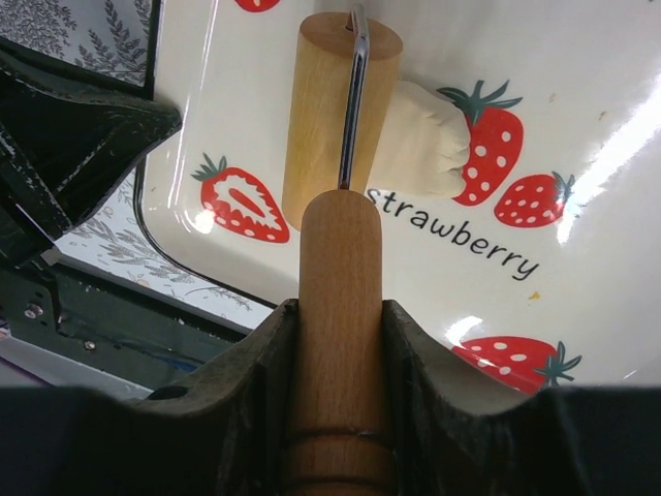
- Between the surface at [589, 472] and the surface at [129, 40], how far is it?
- 25 cm
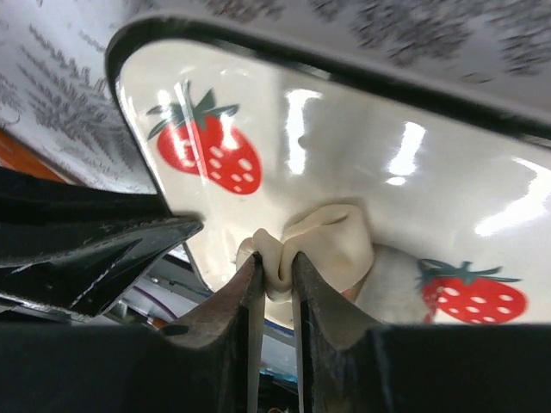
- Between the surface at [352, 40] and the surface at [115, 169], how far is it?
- 18 cm
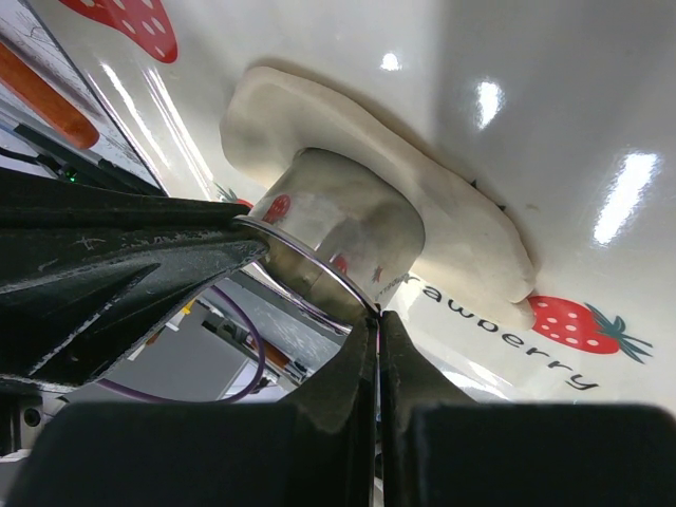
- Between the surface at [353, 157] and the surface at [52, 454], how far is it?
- 11 cm
